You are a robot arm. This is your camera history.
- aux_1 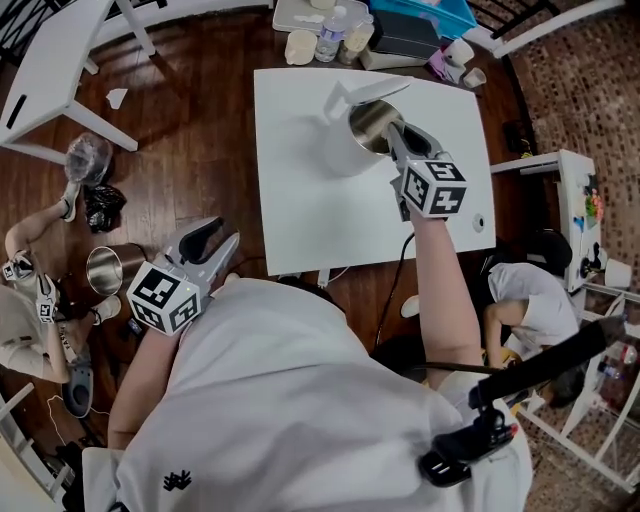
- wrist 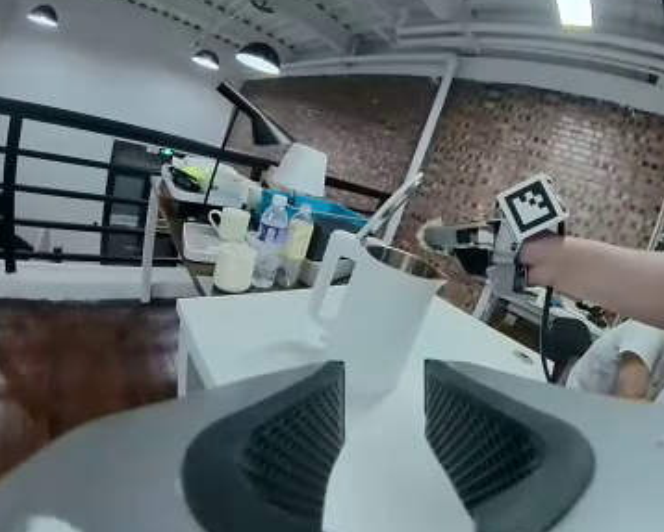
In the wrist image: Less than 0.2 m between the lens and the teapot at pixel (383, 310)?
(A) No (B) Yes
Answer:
(A) No
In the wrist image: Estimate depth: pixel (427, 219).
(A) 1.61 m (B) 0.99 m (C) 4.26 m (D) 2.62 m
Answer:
(D) 2.62 m
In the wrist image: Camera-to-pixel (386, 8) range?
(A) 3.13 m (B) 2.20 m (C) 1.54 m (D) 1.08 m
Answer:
(B) 2.20 m
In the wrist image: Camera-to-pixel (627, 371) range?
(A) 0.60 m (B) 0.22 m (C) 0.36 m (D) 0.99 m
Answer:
(A) 0.60 m
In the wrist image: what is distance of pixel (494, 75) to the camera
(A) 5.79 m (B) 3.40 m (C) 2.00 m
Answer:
(C) 2.00 m
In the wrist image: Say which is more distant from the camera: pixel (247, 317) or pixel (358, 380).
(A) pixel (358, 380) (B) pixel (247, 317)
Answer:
(B) pixel (247, 317)
